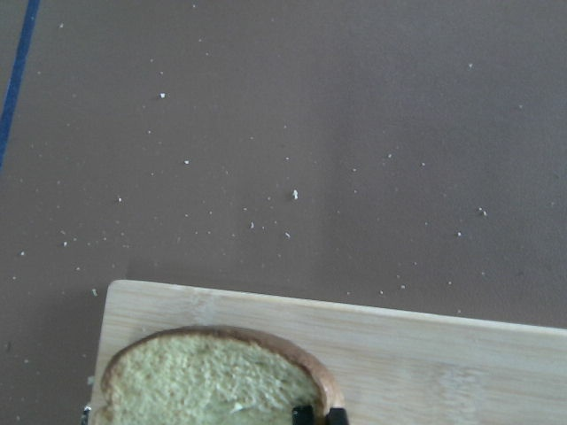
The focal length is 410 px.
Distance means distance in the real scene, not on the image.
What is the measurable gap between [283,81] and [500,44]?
0.342 ft

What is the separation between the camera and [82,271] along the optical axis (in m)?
0.230

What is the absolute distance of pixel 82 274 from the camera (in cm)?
22.9

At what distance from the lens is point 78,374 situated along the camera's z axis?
0.725 ft

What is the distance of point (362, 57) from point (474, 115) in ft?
0.200

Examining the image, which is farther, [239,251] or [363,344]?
[239,251]

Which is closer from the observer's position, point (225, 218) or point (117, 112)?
point (225, 218)

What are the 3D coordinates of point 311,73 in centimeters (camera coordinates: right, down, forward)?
(1.4, -7.1, 21.2)

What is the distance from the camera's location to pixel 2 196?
0.252m

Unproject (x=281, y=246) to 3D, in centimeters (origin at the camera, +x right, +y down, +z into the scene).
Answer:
(-0.2, 1.8, 20.3)

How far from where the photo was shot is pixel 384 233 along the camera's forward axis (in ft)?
0.629

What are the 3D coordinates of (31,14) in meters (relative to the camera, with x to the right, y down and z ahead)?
(-0.166, -0.129, 0.266)

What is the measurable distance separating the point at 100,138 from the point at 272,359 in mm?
162

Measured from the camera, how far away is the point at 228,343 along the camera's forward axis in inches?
6.66

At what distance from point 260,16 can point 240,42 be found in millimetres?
18

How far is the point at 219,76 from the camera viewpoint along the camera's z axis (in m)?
0.225

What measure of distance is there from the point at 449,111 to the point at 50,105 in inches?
9.07

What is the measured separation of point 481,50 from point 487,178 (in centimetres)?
6.2

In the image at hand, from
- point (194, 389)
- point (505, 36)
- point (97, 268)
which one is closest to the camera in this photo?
point (194, 389)

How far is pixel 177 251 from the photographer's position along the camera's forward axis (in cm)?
21.7

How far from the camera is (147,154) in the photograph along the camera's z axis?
0.753 ft

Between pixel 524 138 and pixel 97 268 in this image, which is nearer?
pixel 524 138

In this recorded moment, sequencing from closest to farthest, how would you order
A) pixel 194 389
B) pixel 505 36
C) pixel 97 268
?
1. pixel 194 389
2. pixel 505 36
3. pixel 97 268
